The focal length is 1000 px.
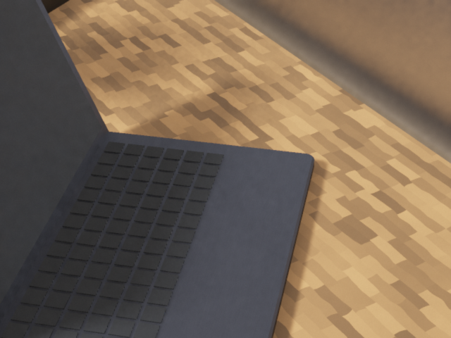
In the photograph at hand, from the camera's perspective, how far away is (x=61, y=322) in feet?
2.44

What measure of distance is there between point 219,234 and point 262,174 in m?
0.09

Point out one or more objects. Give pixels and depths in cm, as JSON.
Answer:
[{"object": "laptop", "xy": [130, 213], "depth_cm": 85.0}]

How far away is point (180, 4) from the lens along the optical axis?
120.6cm

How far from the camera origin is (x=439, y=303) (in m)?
0.77

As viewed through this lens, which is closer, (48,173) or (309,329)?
(309,329)

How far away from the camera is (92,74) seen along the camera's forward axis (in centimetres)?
106.8

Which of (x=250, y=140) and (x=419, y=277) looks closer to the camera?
(x=419, y=277)

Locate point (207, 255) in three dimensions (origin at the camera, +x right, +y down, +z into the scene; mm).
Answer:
(-14, 70, 805)

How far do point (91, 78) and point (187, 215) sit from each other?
0.28 metres

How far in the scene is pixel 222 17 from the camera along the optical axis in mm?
1176

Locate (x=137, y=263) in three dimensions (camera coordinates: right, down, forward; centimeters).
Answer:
(-7.0, 7.6, 79.8)

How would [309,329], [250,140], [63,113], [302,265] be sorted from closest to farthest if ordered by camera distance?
[309,329] < [302,265] < [63,113] < [250,140]

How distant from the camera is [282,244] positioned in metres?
0.81

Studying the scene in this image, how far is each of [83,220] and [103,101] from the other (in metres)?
0.21

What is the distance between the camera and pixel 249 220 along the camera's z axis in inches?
33.16

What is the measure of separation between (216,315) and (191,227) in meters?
0.11

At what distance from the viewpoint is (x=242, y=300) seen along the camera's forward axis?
0.76m
